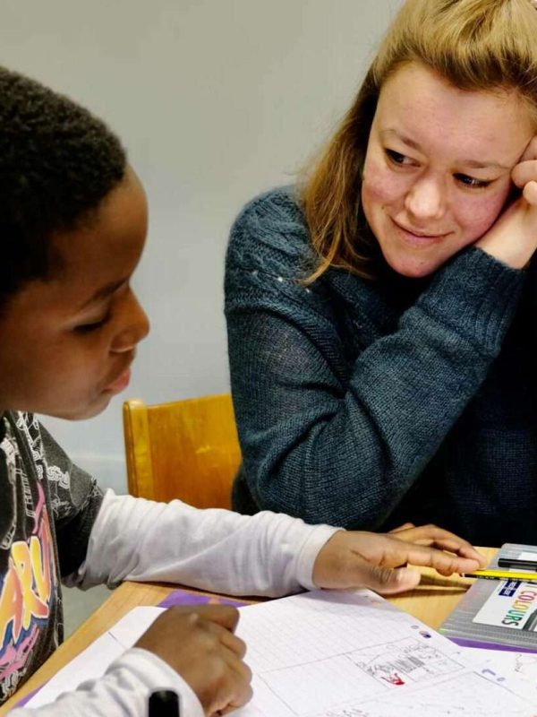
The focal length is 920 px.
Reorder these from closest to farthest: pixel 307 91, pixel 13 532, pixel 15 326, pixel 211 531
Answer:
pixel 15 326, pixel 13 532, pixel 211 531, pixel 307 91

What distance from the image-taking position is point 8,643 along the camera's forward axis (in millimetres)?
804

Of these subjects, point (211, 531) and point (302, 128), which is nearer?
point (211, 531)

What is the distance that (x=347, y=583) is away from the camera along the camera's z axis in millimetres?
903

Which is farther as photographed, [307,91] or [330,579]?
[307,91]

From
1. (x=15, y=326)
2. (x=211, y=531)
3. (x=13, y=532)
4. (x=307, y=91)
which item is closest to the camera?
(x=15, y=326)

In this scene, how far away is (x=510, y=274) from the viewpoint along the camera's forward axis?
3.67 ft

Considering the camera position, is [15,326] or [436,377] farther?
[436,377]

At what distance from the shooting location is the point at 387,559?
927 millimetres

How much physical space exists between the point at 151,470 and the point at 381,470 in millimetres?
467

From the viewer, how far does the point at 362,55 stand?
7.23ft

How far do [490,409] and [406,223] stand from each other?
0.89ft

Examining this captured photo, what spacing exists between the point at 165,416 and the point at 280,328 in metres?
0.37

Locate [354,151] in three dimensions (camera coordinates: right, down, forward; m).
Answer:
(0.11, -0.27, 1.21)

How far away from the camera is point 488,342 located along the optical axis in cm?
110

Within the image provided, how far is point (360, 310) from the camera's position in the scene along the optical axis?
118cm

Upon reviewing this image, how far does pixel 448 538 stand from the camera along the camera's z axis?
1.03m

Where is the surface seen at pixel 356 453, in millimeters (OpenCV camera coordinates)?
(102, 111, 1066)

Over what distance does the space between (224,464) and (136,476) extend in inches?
6.7

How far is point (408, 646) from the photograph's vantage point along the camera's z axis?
80 cm

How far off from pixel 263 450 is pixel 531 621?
15.0 inches

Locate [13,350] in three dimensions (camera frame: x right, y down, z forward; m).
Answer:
(-0.18, -0.01, 0.63)

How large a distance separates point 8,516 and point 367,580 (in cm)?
35
